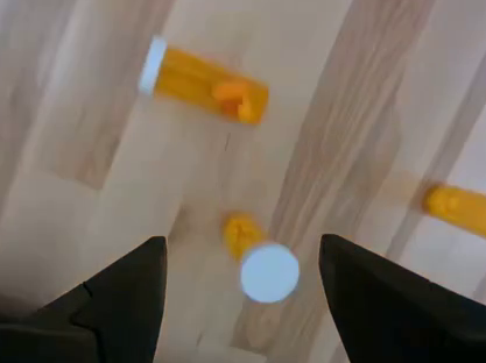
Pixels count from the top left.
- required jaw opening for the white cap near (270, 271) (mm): 25
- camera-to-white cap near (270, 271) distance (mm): 162
